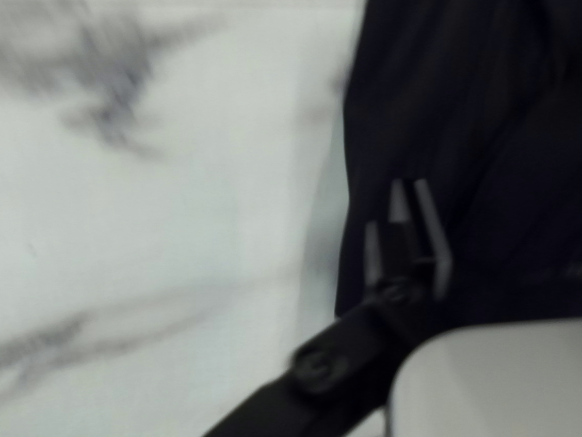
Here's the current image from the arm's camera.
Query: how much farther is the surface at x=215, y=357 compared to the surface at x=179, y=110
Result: approximately 6.7 centimeters
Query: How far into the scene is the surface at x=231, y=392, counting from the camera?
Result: approximately 27.9 centimeters
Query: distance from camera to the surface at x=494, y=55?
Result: approximately 20.5 centimeters
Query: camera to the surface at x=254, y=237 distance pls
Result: approximately 23.3 centimeters
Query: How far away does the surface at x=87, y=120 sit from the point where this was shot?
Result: approximately 18.9 centimeters
